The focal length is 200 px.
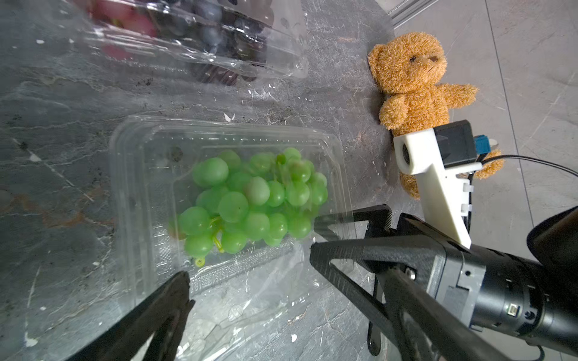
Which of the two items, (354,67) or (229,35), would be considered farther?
(354,67)

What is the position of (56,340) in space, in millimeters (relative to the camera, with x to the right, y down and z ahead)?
(-129, 88, 113)

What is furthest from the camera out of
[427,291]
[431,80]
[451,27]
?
[451,27]

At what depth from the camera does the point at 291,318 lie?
0.214 meters

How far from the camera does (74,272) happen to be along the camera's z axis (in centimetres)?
12.0

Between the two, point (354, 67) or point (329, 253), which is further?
point (354, 67)

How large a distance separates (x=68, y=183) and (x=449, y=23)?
2.471ft

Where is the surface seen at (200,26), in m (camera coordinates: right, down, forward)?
(-0.061, -0.096, 0.142)

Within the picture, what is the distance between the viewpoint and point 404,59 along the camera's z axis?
0.374m

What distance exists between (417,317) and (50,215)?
0.630 ft

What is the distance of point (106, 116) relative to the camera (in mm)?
139

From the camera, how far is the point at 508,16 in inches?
17.10

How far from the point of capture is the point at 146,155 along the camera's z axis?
0.495ft

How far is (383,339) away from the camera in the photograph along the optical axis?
317 mm

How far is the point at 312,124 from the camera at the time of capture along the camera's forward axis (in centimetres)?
27.8

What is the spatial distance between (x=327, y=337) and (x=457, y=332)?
23.2cm

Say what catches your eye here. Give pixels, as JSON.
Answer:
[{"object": "clear container", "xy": [131, 187]}]

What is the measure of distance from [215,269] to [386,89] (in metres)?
0.424
